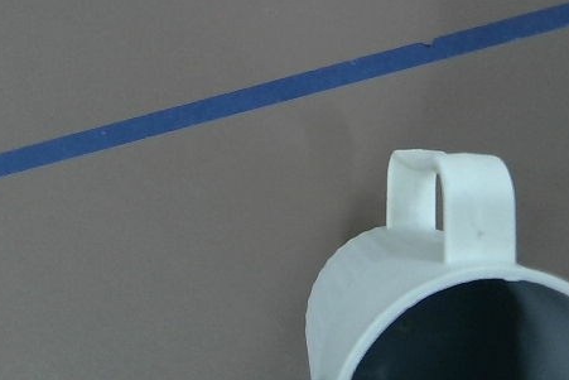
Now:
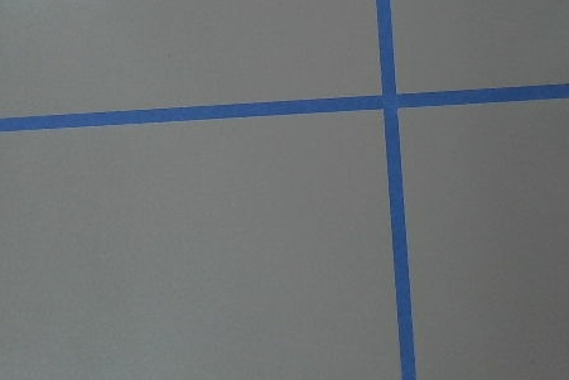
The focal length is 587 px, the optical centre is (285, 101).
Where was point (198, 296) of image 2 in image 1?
out of view
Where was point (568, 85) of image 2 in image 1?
[110, 126]
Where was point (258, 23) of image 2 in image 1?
out of view
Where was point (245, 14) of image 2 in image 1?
out of view
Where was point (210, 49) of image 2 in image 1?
out of view
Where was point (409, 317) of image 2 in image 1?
out of view
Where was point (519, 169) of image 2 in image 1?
[60, 274]
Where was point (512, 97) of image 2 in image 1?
[29, 163]
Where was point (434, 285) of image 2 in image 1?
out of view
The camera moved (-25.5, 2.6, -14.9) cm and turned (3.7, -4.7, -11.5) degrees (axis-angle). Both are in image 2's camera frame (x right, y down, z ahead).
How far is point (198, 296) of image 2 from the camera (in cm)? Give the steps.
In image 1: out of view, so can't triangulate
Depth ≈ 42.0 cm
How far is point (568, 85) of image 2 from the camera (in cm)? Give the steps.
In image 1: (110, 126)
Lens distortion: small
With the camera's turn undone = (110, 126) rotated by (-3.7, 4.7, 11.5) degrees = (155, 133)
Disparity in x = 155 − 568 = -413 px
Pixels from centre = 155 − 285 = -130 px
Depth = (focal length × move right − pixels from centre × move ahead) / disparity = (587 × (-25.5) − (-130) × (-14.9)) / (-413) = (-14968.5 − 1937) / (-413) = -16905.5 / (-413) = 40.9 cm
